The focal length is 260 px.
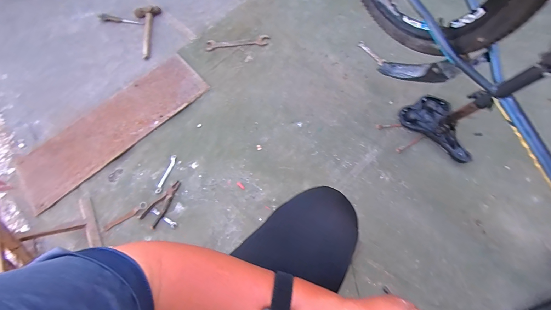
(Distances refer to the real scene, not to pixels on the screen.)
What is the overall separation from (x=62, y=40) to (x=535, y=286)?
1.929 meters

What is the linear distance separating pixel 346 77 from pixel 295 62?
208 mm

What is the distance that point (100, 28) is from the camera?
1.191 m

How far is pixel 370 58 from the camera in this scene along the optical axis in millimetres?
993

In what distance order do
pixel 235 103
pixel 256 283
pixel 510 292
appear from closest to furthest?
pixel 256 283 < pixel 510 292 < pixel 235 103

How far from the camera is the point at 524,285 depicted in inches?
26.20

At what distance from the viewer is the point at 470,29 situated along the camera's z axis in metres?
0.537

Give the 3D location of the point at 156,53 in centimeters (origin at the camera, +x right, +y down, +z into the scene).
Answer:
(-50.8, -43.4, 112.3)

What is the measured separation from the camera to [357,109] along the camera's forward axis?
92.7 cm

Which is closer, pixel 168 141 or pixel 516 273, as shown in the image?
pixel 516 273

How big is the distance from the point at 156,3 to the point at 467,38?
1.238 metres

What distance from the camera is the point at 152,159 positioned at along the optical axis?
0.947 m

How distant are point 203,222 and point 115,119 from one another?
558 mm

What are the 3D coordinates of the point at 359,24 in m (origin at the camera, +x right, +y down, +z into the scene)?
(0.333, -0.515, 1.041)

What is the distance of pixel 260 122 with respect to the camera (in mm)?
958

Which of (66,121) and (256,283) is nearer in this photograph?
(256,283)

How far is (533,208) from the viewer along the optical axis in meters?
0.740

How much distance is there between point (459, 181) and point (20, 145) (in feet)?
5.364

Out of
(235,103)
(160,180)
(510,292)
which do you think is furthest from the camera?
(235,103)

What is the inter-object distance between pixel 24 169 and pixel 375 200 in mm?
1295

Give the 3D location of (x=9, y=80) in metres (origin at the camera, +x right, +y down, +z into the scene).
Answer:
(-1.208, -0.337, 1.192)

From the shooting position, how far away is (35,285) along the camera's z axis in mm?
174

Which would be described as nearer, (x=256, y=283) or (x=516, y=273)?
(x=256, y=283)
